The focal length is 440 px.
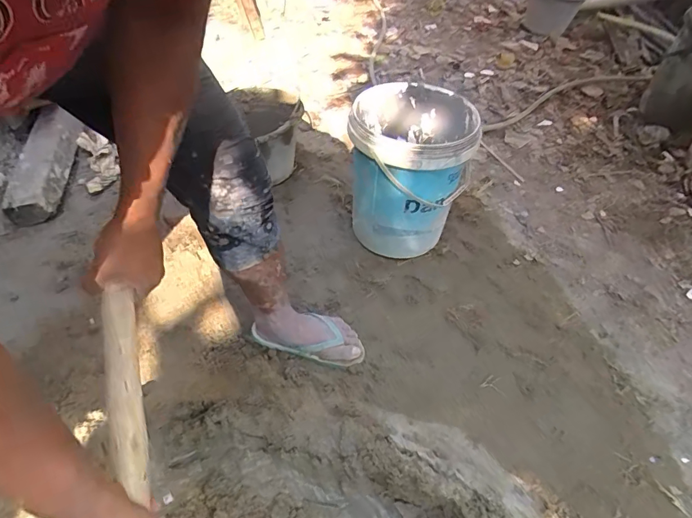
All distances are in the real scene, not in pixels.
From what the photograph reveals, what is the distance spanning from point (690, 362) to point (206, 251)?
1295mm

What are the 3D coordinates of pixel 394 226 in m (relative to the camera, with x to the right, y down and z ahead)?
(0.127, -0.085, 1.159)

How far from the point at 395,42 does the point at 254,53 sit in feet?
2.594

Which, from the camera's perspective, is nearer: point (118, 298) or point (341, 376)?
point (118, 298)

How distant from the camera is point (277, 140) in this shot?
1.371 meters

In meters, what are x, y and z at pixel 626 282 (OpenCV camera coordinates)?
(0.811, 0.068, 1.281)

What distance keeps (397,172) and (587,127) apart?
4.540 feet

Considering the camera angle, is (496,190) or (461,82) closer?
(496,190)

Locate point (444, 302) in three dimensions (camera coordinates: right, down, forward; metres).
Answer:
(0.261, 0.115, 1.172)

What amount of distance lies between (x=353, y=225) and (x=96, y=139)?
3.045ft

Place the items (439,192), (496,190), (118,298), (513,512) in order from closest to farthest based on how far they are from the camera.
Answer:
(118,298)
(513,512)
(439,192)
(496,190)

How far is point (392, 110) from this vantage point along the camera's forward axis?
1.256 m

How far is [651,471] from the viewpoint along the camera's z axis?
0.905 m

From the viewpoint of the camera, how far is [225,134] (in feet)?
2.118

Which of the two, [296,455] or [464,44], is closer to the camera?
[296,455]

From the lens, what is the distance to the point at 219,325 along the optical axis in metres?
1.107

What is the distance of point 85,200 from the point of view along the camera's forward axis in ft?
4.520

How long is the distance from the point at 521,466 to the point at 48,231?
137.8 centimetres

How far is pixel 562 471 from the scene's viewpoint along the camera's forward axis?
0.896m

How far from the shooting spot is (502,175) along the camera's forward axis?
1.681 metres

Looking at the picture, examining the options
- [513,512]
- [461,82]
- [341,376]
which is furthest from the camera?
[461,82]

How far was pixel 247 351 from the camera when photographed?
3.378 ft

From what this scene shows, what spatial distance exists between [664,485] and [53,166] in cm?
174.8
